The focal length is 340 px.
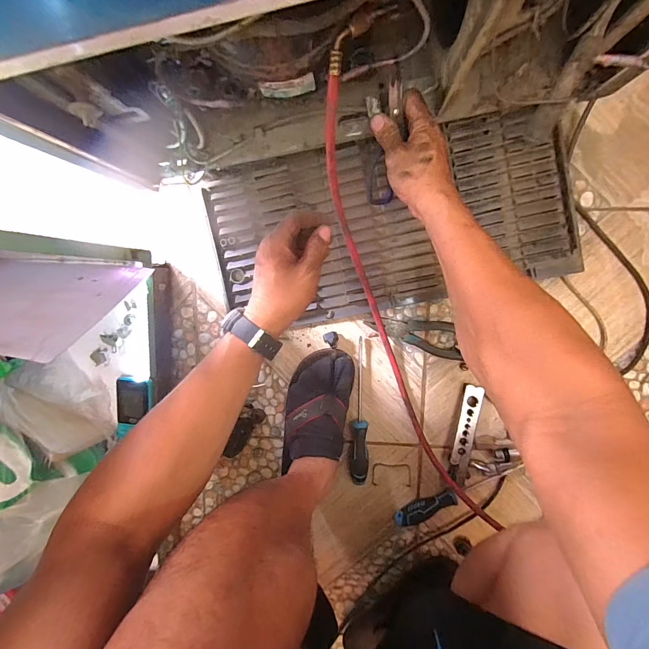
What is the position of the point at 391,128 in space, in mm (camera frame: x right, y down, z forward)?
(75, -222, 388)

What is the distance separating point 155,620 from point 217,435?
0.167m

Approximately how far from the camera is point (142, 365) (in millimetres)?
501

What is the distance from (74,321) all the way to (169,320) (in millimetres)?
234

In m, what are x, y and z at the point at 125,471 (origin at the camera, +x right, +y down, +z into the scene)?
(-0.171, 0.126, 0.294)

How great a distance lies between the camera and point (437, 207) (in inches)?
14.02

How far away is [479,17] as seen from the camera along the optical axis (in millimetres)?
280

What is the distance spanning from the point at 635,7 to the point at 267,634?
57.6 cm

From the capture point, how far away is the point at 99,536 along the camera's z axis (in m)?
0.270

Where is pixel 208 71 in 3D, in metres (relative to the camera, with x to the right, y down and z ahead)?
(-0.139, -0.302, 0.408)

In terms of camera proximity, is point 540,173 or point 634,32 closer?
point 634,32

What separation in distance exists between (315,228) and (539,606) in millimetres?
461

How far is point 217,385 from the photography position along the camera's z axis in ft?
1.096

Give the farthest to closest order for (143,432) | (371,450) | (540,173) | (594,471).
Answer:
(371,450)
(540,173)
(143,432)
(594,471)

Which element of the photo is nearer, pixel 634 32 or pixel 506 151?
pixel 634 32

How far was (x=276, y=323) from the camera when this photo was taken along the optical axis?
350 millimetres

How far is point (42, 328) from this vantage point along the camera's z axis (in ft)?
1.163

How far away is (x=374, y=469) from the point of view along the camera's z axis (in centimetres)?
61.4

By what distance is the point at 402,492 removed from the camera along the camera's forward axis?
0.618 meters

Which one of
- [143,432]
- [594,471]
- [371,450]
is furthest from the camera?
[371,450]

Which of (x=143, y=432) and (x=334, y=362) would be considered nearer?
(x=143, y=432)

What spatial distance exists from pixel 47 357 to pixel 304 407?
342 millimetres

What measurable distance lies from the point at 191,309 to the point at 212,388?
1.028 ft
